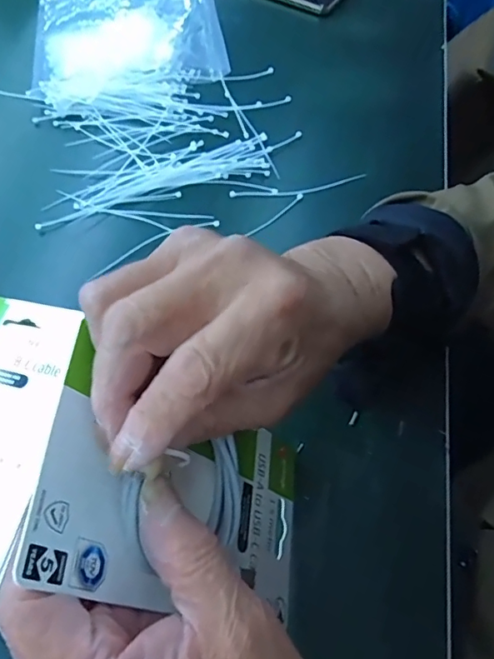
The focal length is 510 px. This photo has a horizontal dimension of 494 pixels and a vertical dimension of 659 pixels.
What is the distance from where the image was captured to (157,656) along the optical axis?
0.17 m

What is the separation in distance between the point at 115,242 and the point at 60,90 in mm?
171

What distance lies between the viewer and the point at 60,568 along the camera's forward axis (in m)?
0.17

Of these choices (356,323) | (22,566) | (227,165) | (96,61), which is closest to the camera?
(22,566)

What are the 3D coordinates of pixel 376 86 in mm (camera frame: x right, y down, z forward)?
(132, -252, 520)

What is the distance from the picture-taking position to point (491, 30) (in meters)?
0.98

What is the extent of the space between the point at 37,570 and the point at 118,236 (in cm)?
30.0

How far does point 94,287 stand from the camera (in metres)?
0.19

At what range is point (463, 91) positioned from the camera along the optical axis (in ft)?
3.21

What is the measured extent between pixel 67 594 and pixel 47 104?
0.44 metres

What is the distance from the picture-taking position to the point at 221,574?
0.619 feet

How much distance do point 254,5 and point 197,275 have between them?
0.50 meters

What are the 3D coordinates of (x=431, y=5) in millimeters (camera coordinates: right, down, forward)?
(197, -351, 541)

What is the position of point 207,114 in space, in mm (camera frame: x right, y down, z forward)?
(-39, -204, 469)

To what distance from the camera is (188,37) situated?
20.55 inches

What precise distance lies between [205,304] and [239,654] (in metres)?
0.12

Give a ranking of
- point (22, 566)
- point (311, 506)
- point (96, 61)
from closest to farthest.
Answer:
point (22, 566) < point (311, 506) < point (96, 61)

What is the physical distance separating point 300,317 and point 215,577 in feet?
0.32

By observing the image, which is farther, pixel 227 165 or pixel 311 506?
pixel 227 165

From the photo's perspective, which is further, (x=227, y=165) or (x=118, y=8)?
(x=118, y=8)

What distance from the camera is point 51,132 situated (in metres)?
0.47

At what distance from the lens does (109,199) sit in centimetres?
42.5
